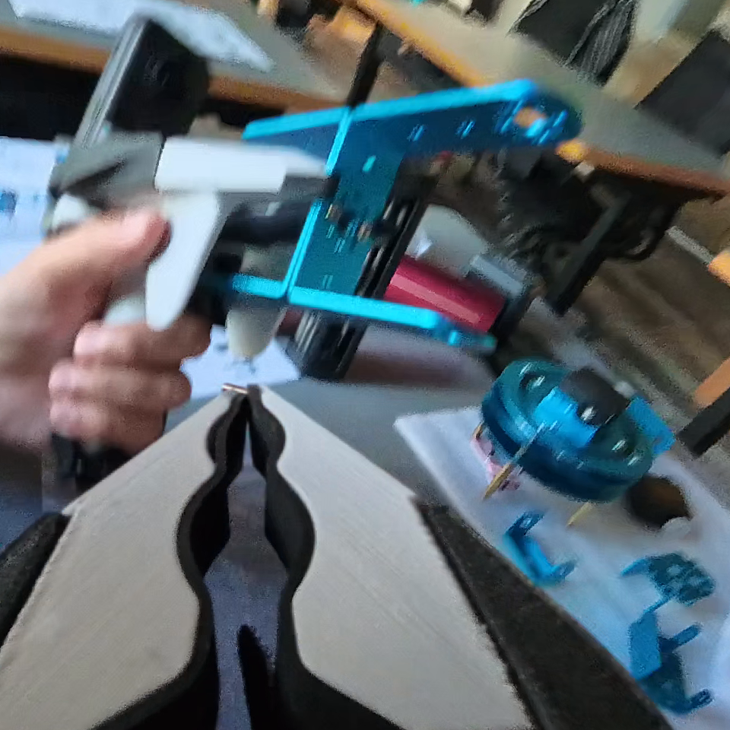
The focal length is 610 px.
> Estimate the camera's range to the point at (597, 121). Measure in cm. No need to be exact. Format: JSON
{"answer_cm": 189}
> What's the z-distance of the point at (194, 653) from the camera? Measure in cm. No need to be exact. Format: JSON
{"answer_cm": 7}
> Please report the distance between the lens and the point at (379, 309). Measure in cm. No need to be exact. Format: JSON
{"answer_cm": 19}
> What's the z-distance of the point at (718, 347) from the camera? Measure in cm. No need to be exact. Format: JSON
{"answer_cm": 319}
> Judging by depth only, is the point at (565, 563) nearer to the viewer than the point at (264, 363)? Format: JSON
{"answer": true}
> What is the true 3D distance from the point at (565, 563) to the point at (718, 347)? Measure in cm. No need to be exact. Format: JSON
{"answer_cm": 312}
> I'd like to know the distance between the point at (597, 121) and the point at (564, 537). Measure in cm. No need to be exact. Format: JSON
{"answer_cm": 165}
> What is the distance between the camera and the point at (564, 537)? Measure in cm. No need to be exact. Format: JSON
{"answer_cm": 48}
